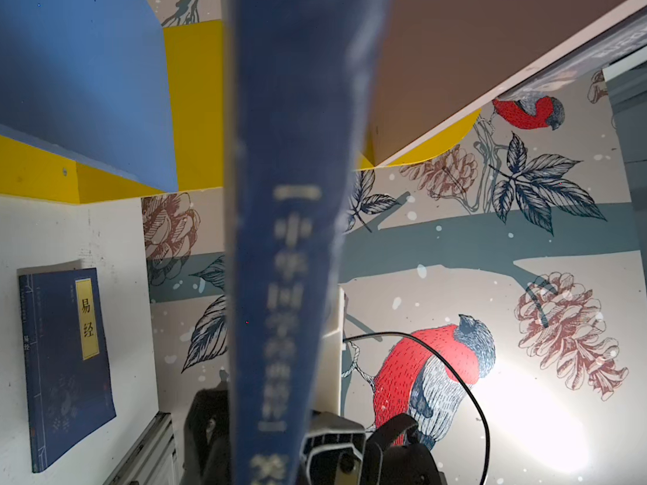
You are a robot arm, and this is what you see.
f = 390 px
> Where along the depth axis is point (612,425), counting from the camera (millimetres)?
860 millimetres
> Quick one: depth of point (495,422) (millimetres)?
844 millimetres
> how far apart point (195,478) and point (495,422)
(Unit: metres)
0.82 metres
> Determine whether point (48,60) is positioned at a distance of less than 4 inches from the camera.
No
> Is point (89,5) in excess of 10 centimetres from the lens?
Yes
